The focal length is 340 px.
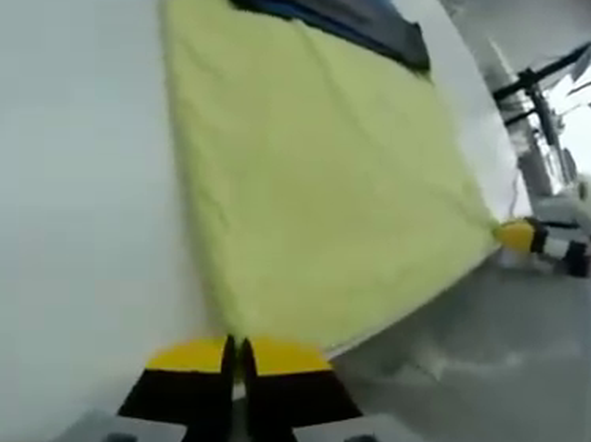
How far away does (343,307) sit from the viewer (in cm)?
18.2

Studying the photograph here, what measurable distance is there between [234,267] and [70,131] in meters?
0.092

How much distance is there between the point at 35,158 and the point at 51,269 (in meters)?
0.044

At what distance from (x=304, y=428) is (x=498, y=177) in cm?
58.3

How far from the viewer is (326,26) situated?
253 mm

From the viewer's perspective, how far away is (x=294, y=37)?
0.221 m

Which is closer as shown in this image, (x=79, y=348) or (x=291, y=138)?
(x=79, y=348)

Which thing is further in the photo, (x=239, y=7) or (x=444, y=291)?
(x=444, y=291)

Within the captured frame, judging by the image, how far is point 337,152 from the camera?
0.212 metres

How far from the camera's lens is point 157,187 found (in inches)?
5.20

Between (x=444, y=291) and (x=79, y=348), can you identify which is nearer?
(x=79, y=348)

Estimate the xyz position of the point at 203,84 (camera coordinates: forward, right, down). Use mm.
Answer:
(159, -46, -71)

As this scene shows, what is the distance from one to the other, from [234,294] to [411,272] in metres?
0.145

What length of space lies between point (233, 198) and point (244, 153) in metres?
0.025

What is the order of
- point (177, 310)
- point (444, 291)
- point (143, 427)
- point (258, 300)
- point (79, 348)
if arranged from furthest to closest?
point (444, 291), point (258, 300), point (177, 310), point (79, 348), point (143, 427)

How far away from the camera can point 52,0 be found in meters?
0.111

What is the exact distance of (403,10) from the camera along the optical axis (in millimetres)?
458

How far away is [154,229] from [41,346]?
6.6 cm

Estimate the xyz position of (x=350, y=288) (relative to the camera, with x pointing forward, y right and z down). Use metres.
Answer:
(0.189, 0.032, 0.038)

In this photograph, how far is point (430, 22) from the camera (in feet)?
1.820

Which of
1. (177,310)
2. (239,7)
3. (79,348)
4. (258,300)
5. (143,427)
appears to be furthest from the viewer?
(239,7)

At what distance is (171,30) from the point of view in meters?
0.154

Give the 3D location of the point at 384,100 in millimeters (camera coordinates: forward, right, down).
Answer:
(280, 83, -105)
